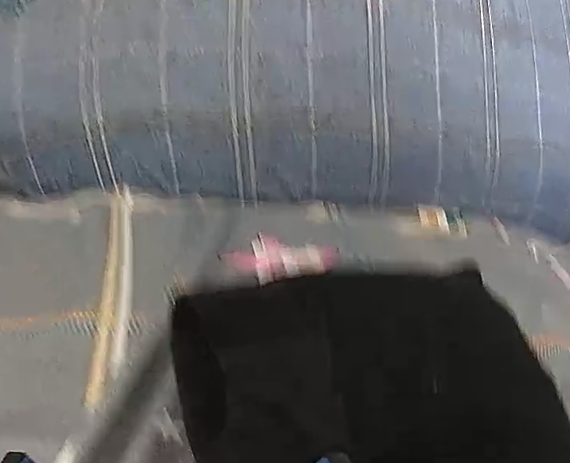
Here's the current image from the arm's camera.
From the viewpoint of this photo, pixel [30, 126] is 46.4 centimeters away.
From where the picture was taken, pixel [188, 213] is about 45.8 centimeters away.
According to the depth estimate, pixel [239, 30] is 49.1 centimeters from the camera.
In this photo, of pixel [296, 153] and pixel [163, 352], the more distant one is pixel [296, 153].
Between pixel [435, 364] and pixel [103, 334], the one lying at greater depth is pixel [103, 334].
